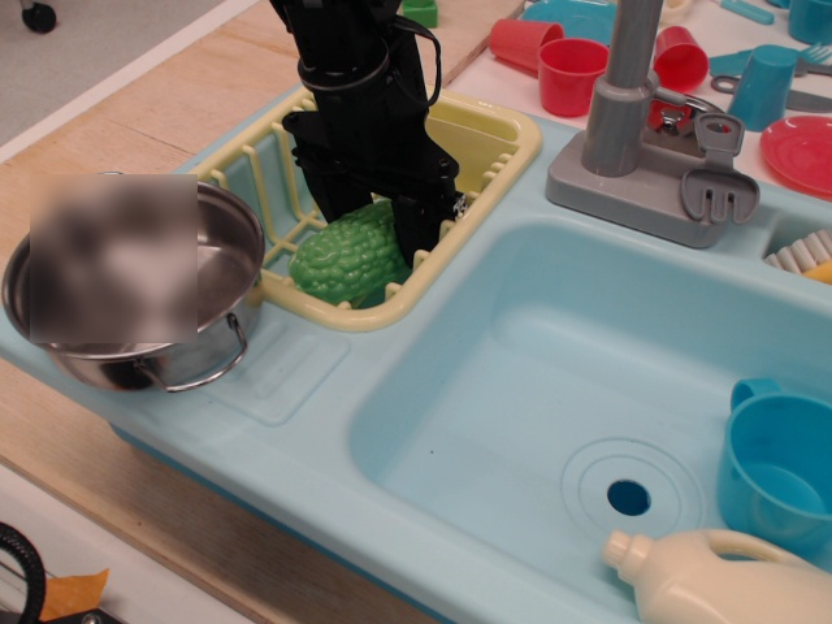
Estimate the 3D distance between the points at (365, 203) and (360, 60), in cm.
12.0
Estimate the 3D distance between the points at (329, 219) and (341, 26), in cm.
12.6
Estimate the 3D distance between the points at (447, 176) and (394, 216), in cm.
4.0
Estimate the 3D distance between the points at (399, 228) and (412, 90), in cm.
6.5
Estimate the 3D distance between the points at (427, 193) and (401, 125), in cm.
3.4
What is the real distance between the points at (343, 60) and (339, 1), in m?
0.027
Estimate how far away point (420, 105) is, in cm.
37.5
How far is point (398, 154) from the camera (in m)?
0.364
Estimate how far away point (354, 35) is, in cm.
31.4
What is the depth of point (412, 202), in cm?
36.4
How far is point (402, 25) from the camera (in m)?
0.351
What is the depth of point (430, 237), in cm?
40.8
